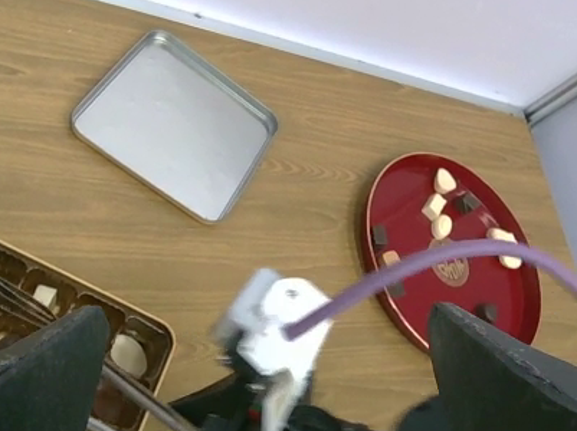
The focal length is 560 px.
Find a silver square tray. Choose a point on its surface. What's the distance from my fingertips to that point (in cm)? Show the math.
Where the fingertips would meet: pixel (264, 316), depth ≈ 14.9 cm
Silver square tray: pixel (166, 115), depth ≈ 62.1 cm
Ahead = object depth − fingertip depth = 62.1 − 14.9 = 47.2 cm
Right of the fingertips ≈ -11.4 cm
Down from the fingertips ≈ -16.6 cm
Straight-line distance = √(ahead² + right² + down²) = √(47.2² + (-11.4)² + (-16.6)²) = 51.3 cm
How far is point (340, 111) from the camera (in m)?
0.76
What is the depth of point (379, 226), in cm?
69.8
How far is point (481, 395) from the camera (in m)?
0.11
